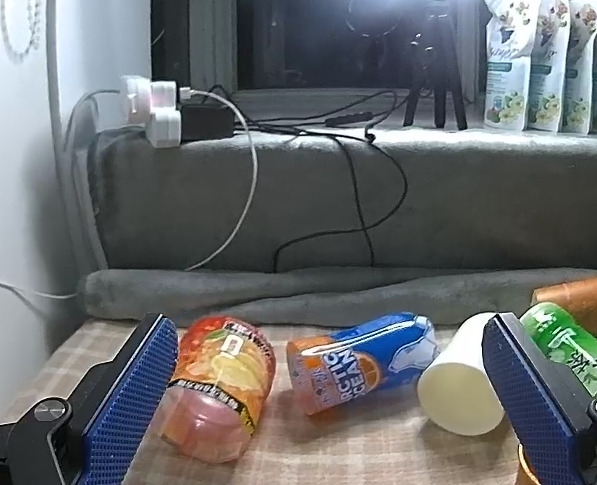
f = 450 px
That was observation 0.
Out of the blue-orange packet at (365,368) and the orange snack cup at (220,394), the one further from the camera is the blue-orange packet.
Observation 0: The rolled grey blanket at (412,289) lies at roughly 46.5 cm from the camera.
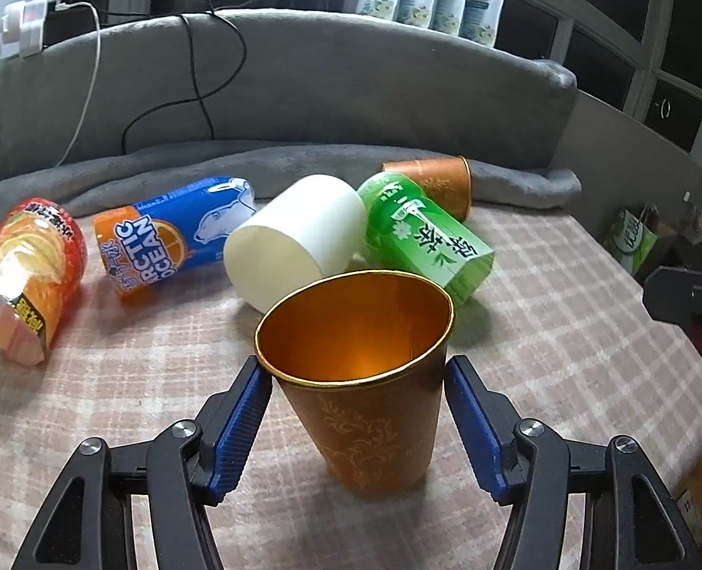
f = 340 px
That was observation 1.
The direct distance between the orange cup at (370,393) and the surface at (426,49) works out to 36.6 cm.
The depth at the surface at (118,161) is 28.3 cm.
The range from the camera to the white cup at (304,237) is 18.6 cm.
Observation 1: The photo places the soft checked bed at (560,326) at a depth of 25.2 cm.
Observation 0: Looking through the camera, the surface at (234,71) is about 117.8 cm away.
